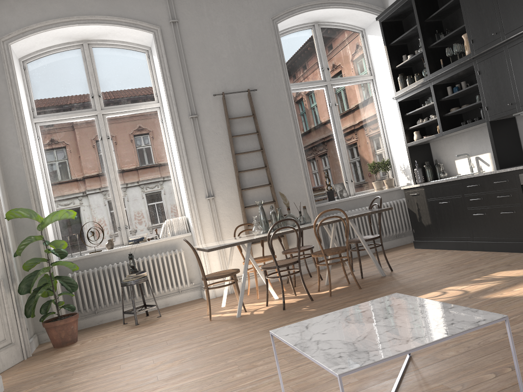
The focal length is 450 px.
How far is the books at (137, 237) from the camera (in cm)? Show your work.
Edges: (128, 239), (146, 236)
Real span ≈ 24.5 cm
Span in pixels = √((146 − 128)² + (239 − 236)²) = 18 px
Distance = focal length × real span ÷ span in pixels = 450 × 24.5 ÷ 18 = 612.5 cm
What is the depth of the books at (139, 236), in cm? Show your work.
Edges: (128, 237), (147, 236)
Real span ≈ 25.6 cm
Span in pixels = √((147 − 128)² + (237 − 236)²) = 19 px
Distance = focal length × real span ÷ span in pixels = 450 × 25.6 ÷ 19 = 606.3 cm
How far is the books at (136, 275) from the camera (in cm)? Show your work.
Edges: (123, 279), (146, 273)
Real span ≈ 30.6 cm
Span in pixels = √((146 − 123)² + (279 − 273)²) = 24 px
Distance = focal length × real span ÷ span in pixels = 450 × 30.6 ÷ 24 = 573.8 cm
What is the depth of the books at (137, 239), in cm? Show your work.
Edges: (128, 240), (147, 238)
Real span ≈ 26.4 cm
Span in pixels = √((147 − 128)² + (240 − 238)²) = 19 px
Distance = focal length × real span ÷ span in pixels = 450 × 26.4 ÷ 19 = 625.3 cm
